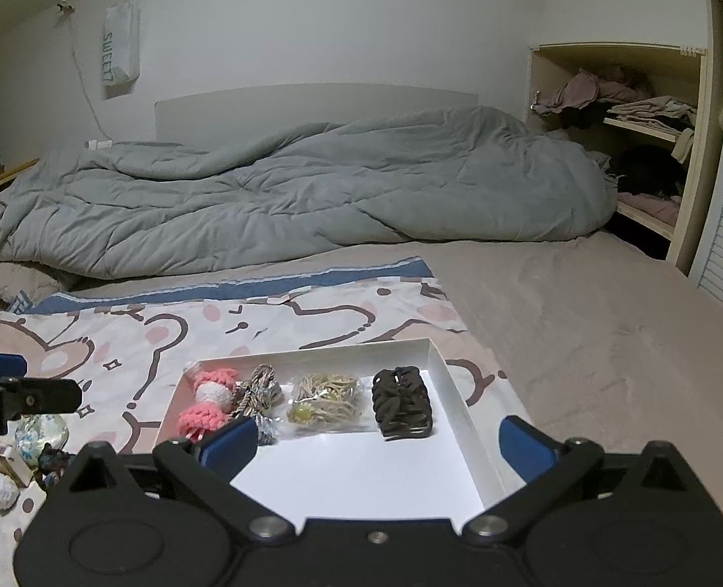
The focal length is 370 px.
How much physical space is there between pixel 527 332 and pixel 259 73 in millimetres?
1173

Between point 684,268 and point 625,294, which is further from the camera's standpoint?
point 684,268

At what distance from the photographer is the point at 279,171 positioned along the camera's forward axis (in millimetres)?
1002

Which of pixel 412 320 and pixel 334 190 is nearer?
pixel 412 320

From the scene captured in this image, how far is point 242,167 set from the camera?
3.482 ft

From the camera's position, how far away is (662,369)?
45.7cm

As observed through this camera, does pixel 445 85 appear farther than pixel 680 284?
Yes

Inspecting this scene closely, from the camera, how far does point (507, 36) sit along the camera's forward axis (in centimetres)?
114.0

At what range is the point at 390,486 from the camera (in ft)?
1.070

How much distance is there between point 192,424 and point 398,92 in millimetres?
1258

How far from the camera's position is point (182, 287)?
721 millimetres

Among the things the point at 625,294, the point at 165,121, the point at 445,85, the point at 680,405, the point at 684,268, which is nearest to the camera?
the point at 680,405

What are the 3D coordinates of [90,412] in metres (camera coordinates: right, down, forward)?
(-0.378, 0.152, 0.398)

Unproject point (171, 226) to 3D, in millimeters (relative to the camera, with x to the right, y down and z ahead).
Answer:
(-448, -165, 793)

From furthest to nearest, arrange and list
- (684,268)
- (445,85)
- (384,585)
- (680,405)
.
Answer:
1. (445,85)
2. (684,268)
3. (680,405)
4. (384,585)

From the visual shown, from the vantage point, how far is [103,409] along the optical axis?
406 mm

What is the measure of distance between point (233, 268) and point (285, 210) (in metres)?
0.179

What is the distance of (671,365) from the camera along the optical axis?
1.517ft

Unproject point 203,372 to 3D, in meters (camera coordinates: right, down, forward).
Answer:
(-0.199, 0.095, 0.432)

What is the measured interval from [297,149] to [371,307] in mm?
691

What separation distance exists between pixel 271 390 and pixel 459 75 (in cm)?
132.3

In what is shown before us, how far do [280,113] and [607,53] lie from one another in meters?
1.152

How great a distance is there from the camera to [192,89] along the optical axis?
108.0 centimetres
